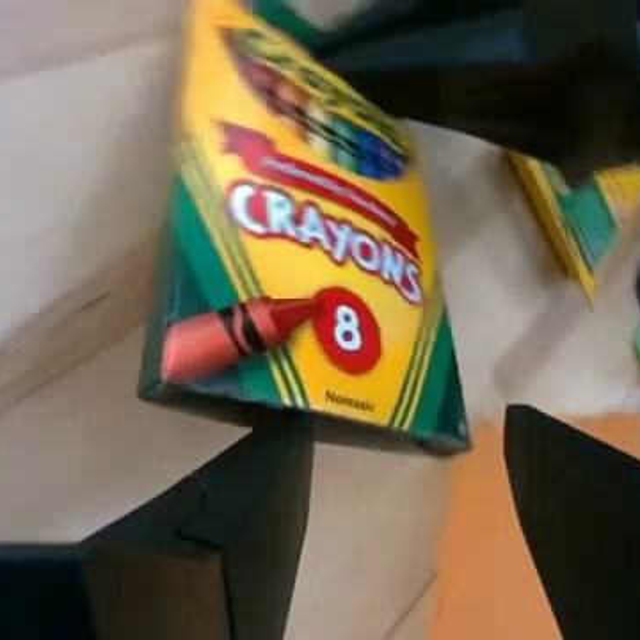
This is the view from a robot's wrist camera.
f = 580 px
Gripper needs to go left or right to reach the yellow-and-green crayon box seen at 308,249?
left
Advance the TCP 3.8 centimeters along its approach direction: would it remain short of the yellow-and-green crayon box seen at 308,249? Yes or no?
no
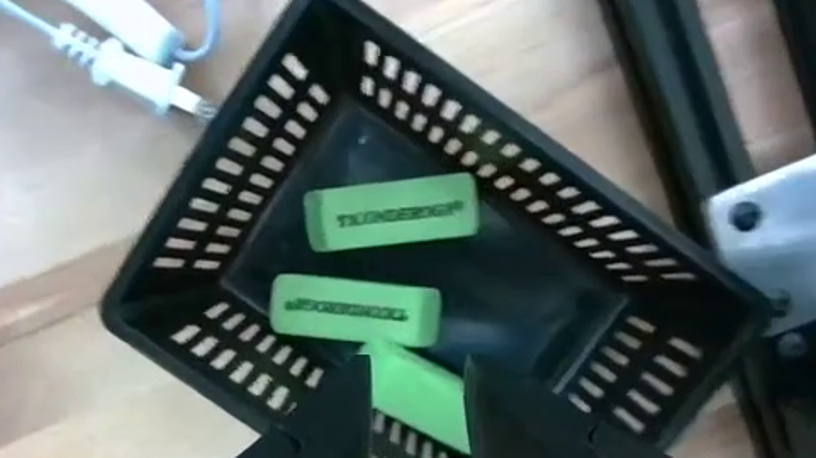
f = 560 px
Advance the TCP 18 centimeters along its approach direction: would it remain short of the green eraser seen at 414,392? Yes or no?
no
